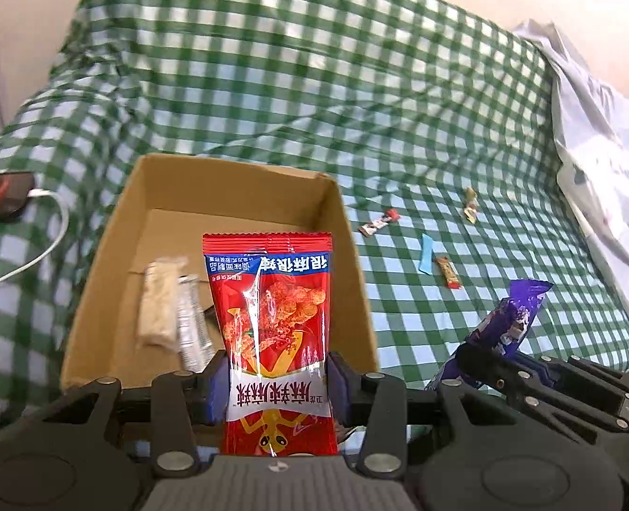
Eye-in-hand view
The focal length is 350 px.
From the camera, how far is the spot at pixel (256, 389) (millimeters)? It's 140 mm away.
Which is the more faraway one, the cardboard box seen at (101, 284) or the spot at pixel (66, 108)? The spot at pixel (66, 108) is deeper.
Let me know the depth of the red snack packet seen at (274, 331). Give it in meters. Depth: 0.148 m.
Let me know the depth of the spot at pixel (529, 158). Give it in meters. Roughly 0.918 m.
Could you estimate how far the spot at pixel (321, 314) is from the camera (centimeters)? 15.4 cm, roughly.
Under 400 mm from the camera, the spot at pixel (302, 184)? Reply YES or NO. NO
